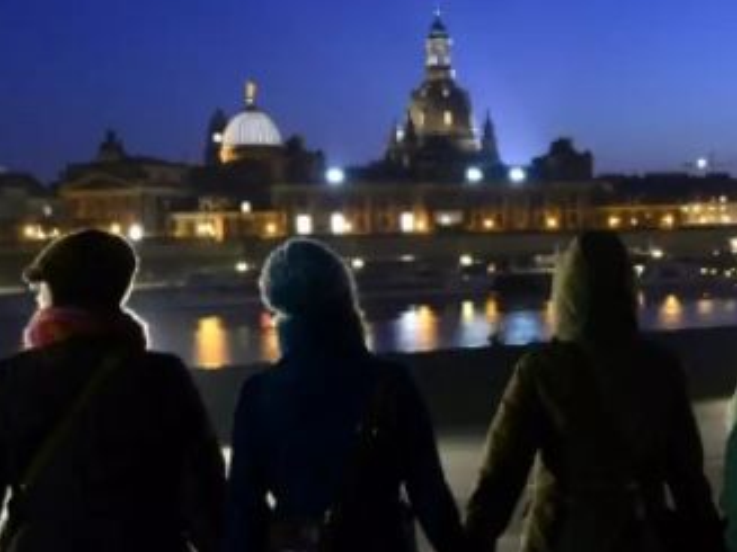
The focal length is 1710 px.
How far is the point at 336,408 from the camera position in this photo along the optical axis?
155 inches

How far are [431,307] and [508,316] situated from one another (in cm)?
896

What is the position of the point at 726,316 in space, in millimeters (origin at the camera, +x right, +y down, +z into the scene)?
(13964, 1601, 65805)

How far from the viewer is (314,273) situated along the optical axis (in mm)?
3958

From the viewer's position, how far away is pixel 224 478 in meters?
3.98

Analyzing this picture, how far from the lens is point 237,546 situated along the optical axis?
3943mm

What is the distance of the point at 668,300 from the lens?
7889 centimetres

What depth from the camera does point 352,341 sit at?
3.99 meters

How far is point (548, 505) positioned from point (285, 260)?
0.88 meters

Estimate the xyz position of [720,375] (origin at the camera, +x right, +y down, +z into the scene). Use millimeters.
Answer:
(5447, 1548, 26184)

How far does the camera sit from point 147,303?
81335mm

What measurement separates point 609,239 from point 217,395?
757 inches

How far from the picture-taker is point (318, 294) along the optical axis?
395 centimetres

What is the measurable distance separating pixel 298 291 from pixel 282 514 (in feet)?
1.67

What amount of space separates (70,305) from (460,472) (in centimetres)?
1190

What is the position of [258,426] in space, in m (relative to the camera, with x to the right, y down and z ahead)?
(-0.25, 0.34, 3.97)

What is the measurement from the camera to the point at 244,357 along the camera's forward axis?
49123mm
